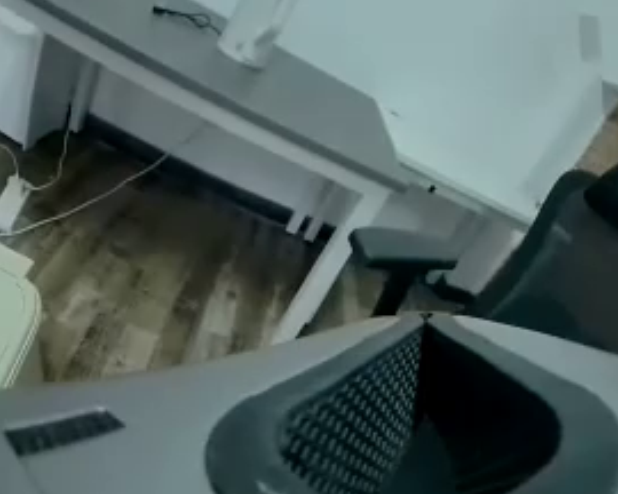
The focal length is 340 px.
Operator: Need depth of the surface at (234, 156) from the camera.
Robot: The distance from the camera to the surface at (234, 156) is 158 centimeters.
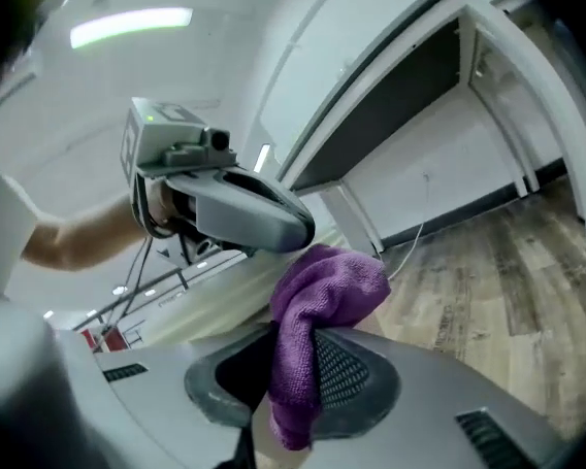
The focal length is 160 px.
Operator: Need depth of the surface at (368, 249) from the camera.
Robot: The distance from the camera to the surface at (368, 249) is 123 centimeters.
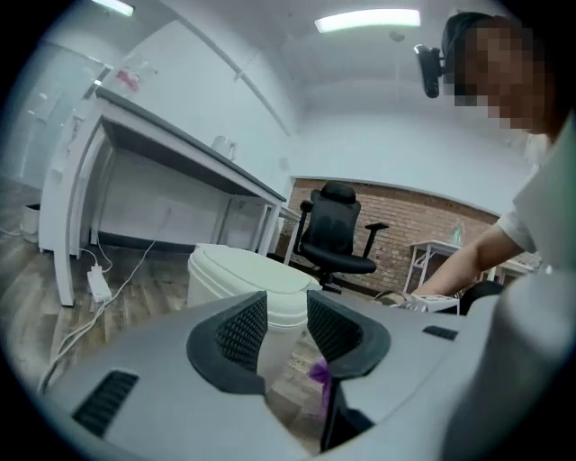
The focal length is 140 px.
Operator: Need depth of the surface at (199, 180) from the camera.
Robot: The distance from the camera to the surface at (199, 180) is 114 centimeters.
